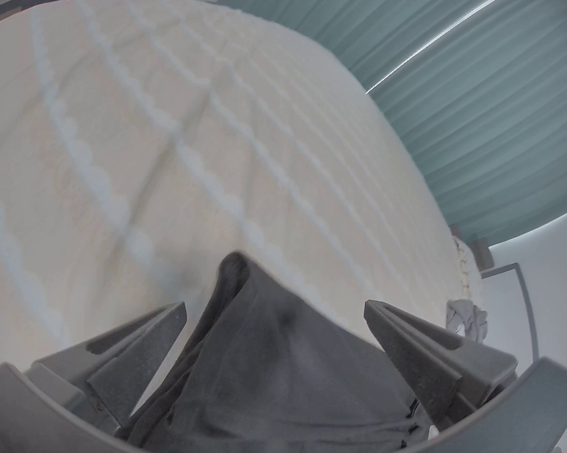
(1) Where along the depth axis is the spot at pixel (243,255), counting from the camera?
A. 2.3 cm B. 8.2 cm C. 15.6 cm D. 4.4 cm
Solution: C.
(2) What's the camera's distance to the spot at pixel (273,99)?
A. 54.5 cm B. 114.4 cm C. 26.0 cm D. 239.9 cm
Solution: C.
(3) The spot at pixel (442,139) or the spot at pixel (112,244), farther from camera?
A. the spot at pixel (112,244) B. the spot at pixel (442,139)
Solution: B.
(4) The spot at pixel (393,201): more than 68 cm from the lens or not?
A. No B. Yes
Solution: A.
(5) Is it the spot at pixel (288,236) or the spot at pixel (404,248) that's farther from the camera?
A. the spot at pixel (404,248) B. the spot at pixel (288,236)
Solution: A.
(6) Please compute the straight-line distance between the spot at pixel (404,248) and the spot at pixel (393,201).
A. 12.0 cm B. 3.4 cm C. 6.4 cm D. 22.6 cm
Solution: A.
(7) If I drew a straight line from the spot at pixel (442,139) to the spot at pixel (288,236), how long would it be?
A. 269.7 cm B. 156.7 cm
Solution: B.
